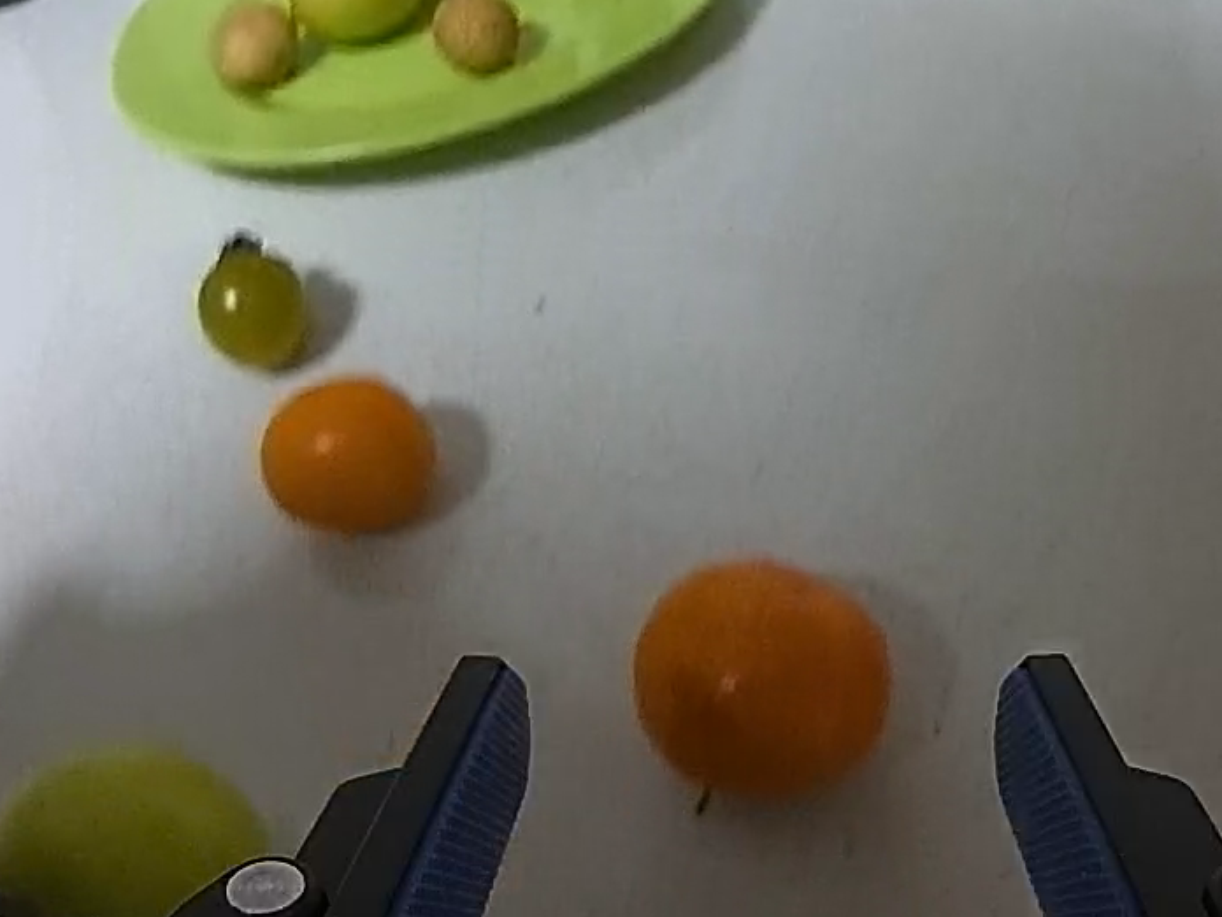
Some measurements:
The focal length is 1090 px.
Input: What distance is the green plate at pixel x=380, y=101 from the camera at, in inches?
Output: Depth: 12.0 in.
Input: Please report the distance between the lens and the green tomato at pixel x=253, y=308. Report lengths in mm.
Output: Roughly 226 mm from the viewpoint.
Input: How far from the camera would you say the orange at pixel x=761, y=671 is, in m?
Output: The depth is 0.150 m.
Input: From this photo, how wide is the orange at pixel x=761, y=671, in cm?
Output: Approximately 3.9 cm.
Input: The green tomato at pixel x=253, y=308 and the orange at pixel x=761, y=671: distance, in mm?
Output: Roughly 149 mm in a straight line.
